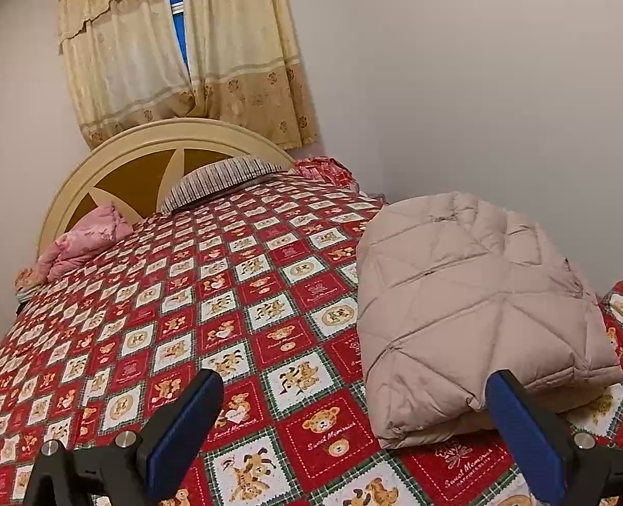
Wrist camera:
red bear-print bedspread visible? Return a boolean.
true
